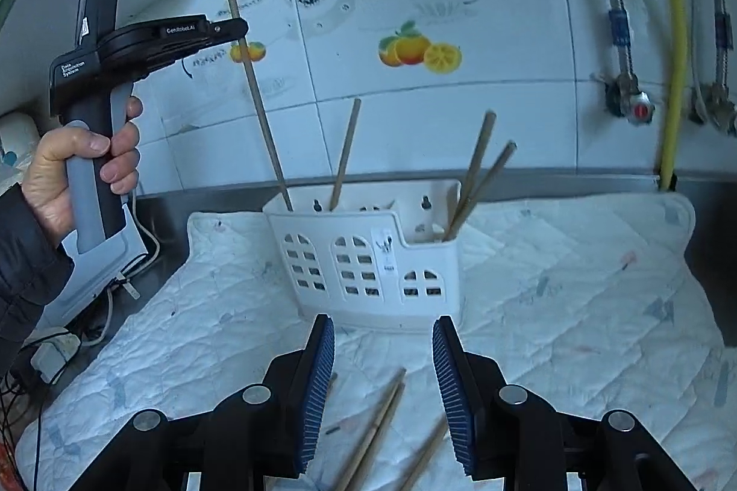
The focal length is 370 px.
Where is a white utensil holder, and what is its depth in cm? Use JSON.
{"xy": [372, 262], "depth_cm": 34.8}
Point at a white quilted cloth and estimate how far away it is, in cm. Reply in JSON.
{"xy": [586, 303], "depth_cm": 35.7}
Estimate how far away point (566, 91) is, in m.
0.37
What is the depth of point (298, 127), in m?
0.50
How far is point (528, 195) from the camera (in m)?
0.42
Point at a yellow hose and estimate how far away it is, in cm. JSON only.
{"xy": [677, 85], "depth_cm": 29.4}
